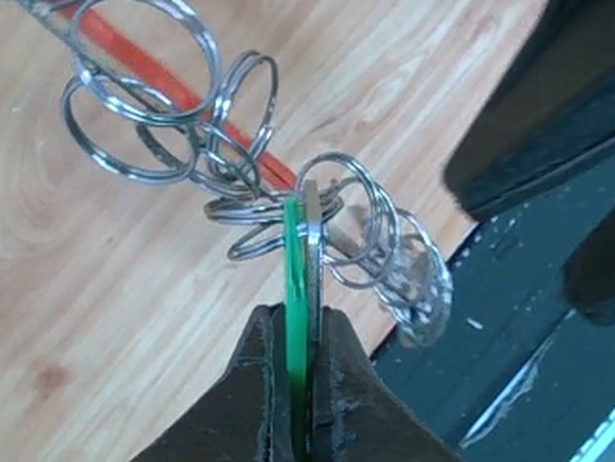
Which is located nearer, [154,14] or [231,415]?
[231,415]

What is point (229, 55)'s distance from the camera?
362mm

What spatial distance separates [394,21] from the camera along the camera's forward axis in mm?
368

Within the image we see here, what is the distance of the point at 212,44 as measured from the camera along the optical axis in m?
0.353

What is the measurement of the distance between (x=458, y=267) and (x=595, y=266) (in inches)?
10.72

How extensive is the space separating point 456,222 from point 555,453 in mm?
133

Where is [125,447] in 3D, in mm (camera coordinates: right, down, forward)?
(-87, 104, 394)

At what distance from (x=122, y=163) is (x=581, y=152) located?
28.1 centimetres

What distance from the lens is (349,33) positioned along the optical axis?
1.202 ft

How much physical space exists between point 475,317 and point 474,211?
0.969 ft

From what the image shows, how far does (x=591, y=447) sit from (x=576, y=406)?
0.027m

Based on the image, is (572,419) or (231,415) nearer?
(231,415)

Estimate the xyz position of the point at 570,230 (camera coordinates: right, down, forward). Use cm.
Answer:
(12.8, 0.0, 39.7)

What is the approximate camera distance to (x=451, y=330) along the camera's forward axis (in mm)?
401

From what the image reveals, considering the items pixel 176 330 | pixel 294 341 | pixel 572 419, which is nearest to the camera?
pixel 294 341

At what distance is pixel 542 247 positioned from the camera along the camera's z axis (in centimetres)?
39.7

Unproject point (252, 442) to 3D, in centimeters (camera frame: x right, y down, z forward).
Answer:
(-0.6, 2.2, 8.5)

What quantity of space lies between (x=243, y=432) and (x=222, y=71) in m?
0.290

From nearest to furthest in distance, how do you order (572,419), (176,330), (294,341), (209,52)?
(294,341) → (209,52) → (176,330) → (572,419)

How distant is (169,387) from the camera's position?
39.1 cm

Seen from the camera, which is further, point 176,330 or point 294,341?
point 176,330

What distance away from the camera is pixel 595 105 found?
0.095 meters

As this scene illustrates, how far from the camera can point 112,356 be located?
384 millimetres
